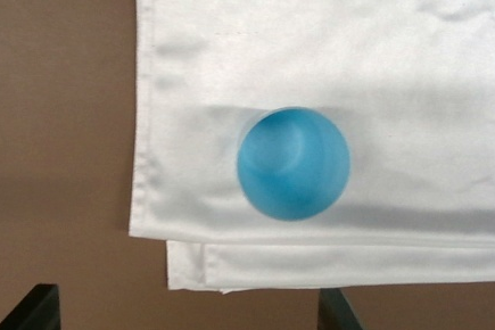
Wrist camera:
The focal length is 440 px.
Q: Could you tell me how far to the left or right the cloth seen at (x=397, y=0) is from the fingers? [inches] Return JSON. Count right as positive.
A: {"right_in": 6.1}
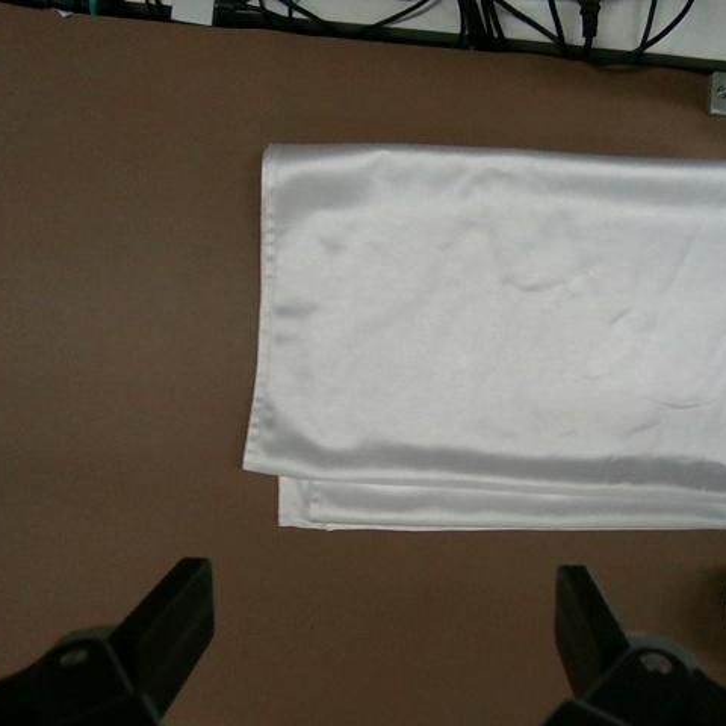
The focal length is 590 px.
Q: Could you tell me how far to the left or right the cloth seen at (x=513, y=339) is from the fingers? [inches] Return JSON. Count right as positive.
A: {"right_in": 3.8}
